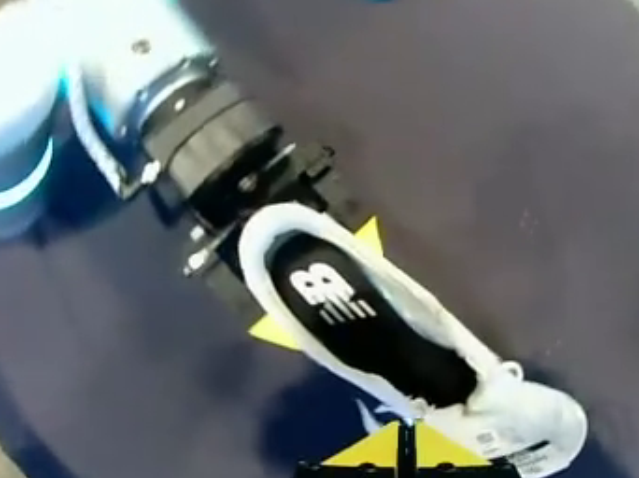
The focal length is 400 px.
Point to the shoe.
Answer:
(365,325)

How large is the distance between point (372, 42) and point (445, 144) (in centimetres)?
13.2

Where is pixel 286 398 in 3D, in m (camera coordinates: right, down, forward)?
(-0.031, 0.127, 0.301)

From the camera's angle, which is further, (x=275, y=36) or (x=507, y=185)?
(x=275, y=36)

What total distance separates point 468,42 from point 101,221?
1.320ft

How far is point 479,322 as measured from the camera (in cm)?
30.7

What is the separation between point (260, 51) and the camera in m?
0.360

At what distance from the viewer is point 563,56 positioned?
35.4 cm

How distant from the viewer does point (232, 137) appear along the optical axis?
0.204 m

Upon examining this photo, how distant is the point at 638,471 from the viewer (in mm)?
267

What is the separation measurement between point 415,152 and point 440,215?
61 millimetres

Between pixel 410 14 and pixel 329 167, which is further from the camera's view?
pixel 410 14

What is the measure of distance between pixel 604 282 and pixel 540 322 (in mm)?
86

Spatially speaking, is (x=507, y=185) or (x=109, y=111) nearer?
(x=109, y=111)

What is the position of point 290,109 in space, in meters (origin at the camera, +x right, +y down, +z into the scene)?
(-0.030, -0.118, 0.347)

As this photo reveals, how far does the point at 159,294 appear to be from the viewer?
320 mm

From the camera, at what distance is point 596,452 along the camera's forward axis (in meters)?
0.277

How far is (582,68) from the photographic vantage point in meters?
0.351
